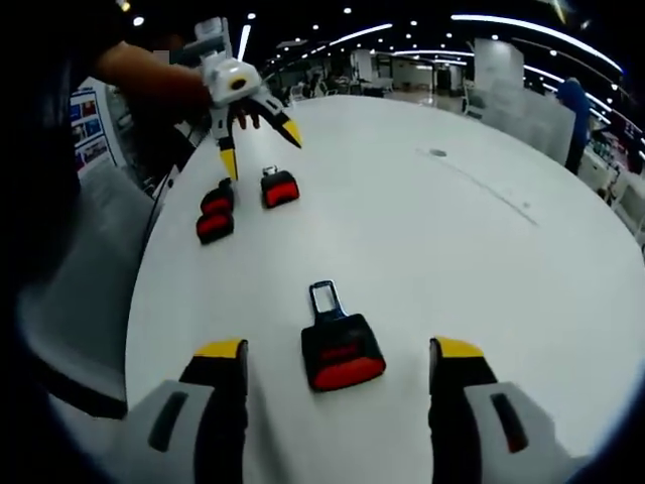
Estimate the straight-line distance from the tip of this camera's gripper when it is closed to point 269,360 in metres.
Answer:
0.059

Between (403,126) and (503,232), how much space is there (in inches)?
19.31

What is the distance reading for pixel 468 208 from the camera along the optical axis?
0.241m

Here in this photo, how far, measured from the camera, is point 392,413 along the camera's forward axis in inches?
4.13

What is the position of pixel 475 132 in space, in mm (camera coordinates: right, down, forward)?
(500, -393, 525)

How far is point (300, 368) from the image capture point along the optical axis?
0.137 metres

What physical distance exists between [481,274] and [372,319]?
0.119m

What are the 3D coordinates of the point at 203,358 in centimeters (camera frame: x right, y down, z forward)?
(-5.9, 5.2, 7.7)

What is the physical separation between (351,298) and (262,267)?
0.098 meters

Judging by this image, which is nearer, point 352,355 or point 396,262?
point 352,355

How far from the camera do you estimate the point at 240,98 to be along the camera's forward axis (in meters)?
0.248

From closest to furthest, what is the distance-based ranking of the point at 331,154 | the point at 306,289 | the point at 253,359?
the point at 253,359 < the point at 306,289 < the point at 331,154

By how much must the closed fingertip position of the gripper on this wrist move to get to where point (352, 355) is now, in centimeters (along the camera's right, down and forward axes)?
(0.9, 0.3, -1.1)

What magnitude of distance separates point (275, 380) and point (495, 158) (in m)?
0.585

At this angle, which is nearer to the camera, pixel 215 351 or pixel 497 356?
pixel 215 351

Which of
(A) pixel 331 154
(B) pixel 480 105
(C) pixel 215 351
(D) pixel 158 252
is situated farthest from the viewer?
(B) pixel 480 105

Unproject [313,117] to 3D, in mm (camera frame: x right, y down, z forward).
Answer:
(-64, -536, 763)

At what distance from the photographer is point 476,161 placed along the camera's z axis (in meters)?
0.347

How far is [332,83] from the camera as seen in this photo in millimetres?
4260

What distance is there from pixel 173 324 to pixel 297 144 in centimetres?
29.4

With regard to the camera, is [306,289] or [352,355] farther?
[306,289]

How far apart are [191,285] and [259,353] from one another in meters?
0.125

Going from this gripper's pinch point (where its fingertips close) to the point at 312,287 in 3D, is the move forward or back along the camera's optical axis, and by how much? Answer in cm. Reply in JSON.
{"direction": "forward", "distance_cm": 4.8}

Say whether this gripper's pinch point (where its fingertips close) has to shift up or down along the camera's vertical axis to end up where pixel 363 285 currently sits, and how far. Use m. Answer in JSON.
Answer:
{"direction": "up", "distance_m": 0.028}

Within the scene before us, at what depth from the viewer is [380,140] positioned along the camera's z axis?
449mm

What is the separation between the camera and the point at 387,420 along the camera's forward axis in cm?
10.2

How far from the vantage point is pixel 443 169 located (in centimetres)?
32.3
